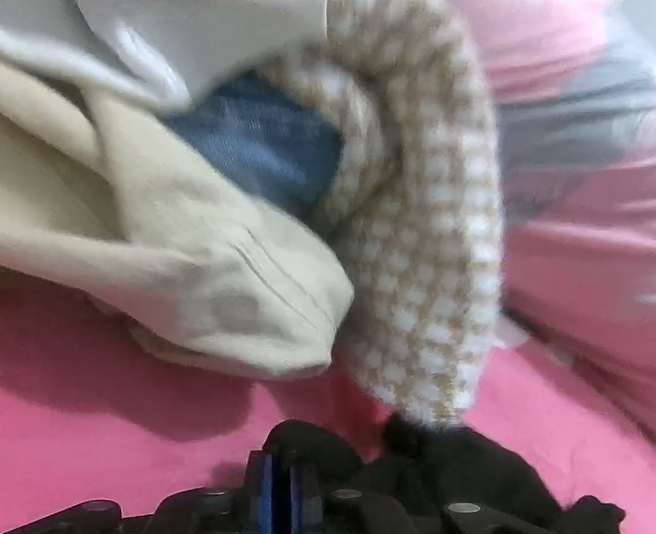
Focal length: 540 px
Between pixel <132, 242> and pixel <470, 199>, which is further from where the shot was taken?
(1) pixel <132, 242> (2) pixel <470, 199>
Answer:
(2)
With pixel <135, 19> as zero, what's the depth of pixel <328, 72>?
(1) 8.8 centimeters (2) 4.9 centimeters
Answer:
(2)
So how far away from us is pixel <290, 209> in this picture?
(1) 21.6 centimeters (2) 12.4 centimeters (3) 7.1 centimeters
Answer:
(1)
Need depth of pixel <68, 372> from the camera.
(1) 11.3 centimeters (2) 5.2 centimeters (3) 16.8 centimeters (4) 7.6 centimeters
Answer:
(3)
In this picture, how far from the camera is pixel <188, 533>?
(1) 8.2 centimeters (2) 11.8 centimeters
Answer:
(1)
